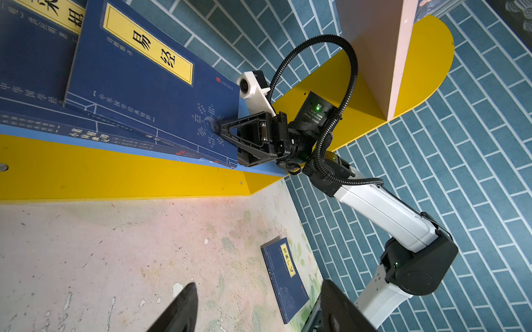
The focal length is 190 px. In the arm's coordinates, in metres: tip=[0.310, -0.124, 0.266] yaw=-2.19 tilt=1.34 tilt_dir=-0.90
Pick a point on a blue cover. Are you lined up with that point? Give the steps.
Blue cover: pixel (120, 88)
Spot straight below the gripper: below the picture
Offset right in the picture ~ -0.103 m
Offset up in the picture ~ 0.143 m
Picture right, in the arm's axes = (cos(yaw), sin(yaw)) = (cos(-2.19), sin(-2.19)) = (-0.580, -0.814)
Picture up, in the arm's axes = (-sin(yaw), cos(yaw)) = (0.814, -0.580)
Move = offset right * picture right + offset up * picture up = -0.103 * (-0.580, -0.814) + 0.143 * (0.814, -0.580) = (0.176, 0.001) m
New position = tip + move = (0.310, -0.124) + (0.176, 0.001) = (0.486, -0.123) m
Length of the move = sqrt(0.176**2 + 0.001**2) = 0.176 m
Lined up (within 0.02 m)? 0.176 >= 0.02, so no
